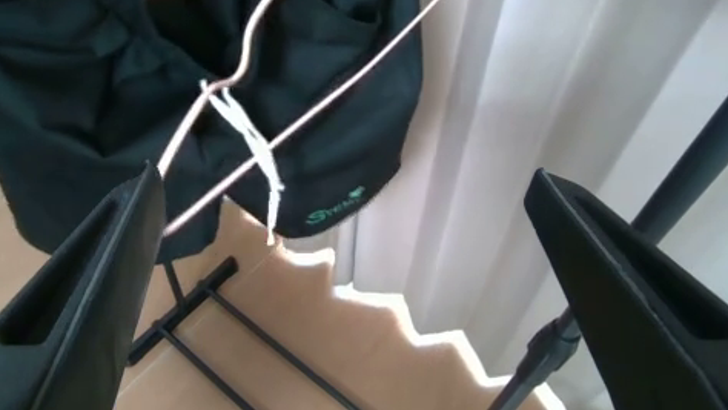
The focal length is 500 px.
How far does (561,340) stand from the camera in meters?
0.439

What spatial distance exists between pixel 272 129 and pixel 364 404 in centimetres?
94.6

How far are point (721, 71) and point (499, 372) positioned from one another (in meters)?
0.891

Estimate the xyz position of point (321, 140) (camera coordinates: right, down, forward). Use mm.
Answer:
(-44, -66, 511)

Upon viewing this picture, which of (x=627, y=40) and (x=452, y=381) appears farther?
(x=452, y=381)

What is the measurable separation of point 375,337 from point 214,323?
17.47 inches

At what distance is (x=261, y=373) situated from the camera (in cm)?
124.7

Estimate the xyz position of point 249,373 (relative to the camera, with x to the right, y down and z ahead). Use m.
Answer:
(-0.294, 0.434, 1.243)

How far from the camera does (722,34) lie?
58.7 cm

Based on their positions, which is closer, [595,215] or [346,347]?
[595,215]

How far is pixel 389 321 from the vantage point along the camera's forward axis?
1.390m

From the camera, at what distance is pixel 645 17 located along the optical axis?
24.46 inches

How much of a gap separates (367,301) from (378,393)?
267 millimetres

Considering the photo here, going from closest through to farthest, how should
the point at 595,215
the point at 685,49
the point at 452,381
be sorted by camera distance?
1. the point at 595,215
2. the point at 685,49
3. the point at 452,381

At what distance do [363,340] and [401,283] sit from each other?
18.7 cm

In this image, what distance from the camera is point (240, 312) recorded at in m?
1.344

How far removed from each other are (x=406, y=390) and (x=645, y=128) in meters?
0.844

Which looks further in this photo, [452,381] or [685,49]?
[452,381]

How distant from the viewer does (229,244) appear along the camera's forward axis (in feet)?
4.916

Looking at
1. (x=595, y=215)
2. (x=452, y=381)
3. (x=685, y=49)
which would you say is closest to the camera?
(x=595, y=215)

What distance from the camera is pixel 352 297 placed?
143.0cm

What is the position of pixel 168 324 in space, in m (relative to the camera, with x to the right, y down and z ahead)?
(-0.532, 0.326, 1.293)

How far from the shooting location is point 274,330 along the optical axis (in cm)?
133.1
